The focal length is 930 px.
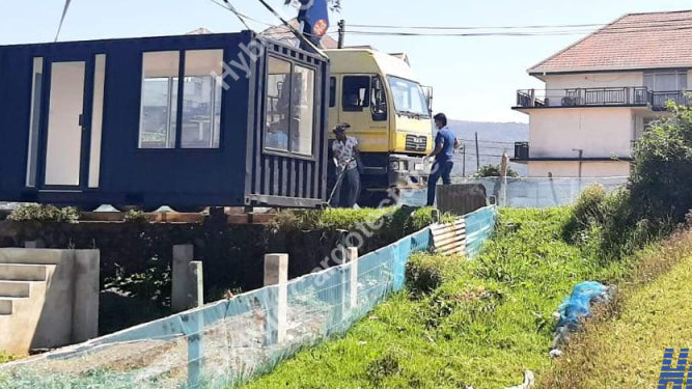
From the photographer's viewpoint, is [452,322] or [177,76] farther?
[177,76]

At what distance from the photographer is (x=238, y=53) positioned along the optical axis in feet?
43.4

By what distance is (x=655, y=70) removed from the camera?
144 ft

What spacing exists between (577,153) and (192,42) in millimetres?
32743

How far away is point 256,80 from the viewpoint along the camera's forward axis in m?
13.3

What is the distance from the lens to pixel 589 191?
1633 centimetres

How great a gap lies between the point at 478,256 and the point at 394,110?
5.39 m

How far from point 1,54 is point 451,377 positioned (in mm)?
9461

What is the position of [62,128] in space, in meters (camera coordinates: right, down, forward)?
(-4.61, -1.08, 15.07)

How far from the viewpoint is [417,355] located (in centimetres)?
1056

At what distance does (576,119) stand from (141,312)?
3253cm

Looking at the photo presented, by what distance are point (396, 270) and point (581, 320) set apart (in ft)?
11.1

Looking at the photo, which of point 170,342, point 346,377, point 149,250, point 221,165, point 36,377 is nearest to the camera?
point 36,377

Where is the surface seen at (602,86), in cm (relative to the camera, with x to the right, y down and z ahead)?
(1226, -517, 4470)

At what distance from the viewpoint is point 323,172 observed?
600 inches

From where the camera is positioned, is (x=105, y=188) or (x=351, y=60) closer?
(x=105, y=188)

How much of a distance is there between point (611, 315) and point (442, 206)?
6.61m

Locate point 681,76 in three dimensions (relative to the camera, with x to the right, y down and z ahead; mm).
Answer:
(15674, -5541, 43750)

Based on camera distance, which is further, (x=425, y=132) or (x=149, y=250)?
(x=425, y=132)

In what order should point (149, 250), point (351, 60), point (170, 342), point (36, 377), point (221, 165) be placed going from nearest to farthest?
point (36, 377) → point (170, 342) → point (221, 165) → point (149, 250) → point (351, 60)

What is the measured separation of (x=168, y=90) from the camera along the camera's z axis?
13.9 m

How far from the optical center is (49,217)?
16617 millimetres

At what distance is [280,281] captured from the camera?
37.5 feet
